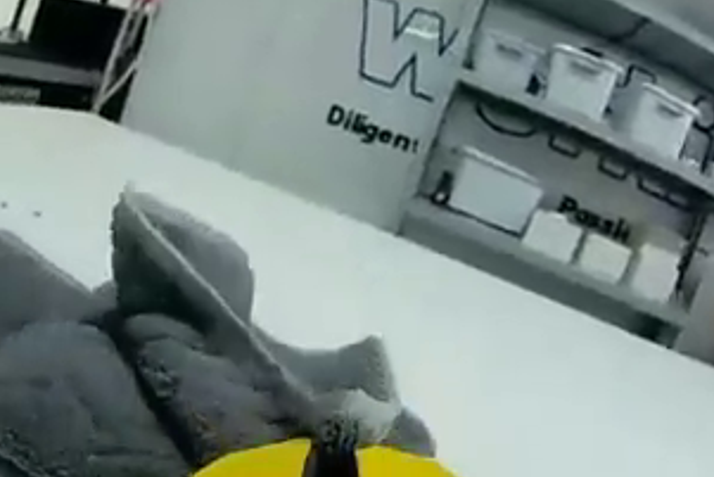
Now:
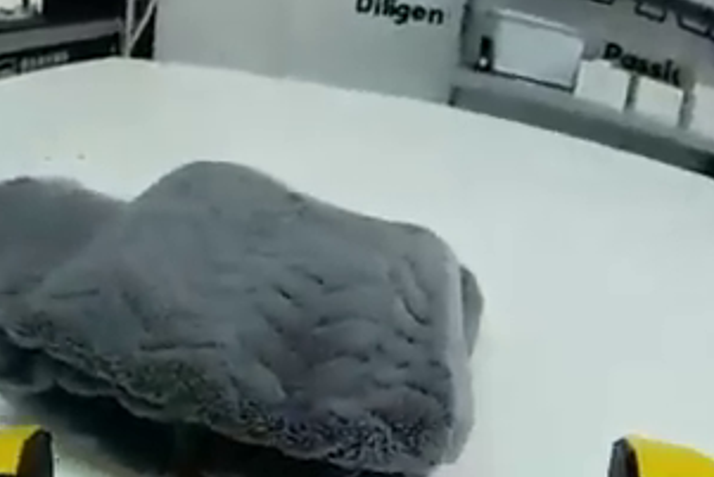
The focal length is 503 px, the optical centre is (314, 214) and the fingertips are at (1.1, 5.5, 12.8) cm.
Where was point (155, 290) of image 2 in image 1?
[113, 390]
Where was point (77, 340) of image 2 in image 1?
[19, 436]
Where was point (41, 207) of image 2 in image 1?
out of view
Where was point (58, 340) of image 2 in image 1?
out of view
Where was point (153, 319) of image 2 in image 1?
[108, 419]
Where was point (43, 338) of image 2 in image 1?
out of view
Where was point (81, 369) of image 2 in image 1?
[22, 468]
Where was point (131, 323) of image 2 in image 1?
[84, 422]
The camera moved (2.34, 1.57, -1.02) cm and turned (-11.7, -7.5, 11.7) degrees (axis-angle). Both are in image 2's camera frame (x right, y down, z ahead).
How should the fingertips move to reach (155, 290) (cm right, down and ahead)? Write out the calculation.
Match in image 1: (113, 390)
Lens distortion: too large to triangulate
Depth by eye ≈ 17.3 cm
Right of the camera ≈ -5.7 cm
Down from the camera ≈ 2.7 cm
Offset = (right, down, depth) - fingertips = (-5.7, 2.7, 17.3) - (1.1, 5.5, 12.8) = (-6.8, -2.8, 4.5) cm
Between the fingers? no
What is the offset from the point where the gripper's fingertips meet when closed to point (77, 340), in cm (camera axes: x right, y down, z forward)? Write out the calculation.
Match in image 1: (19, 436)
Lens distortion: too large to triangulate
Depth by eye ≈ 14.8 cm
Right of the camera ≈ -7.8 cm
Down from the camera ≈ 4.1 cm
Offset = (right, down, depth) - fingertips = (-7.8, 4.1, 14.8) - (1.1, 5.5, 12.8) = (-8.9, -1.4, 2.0) cm
Between the fingers? no
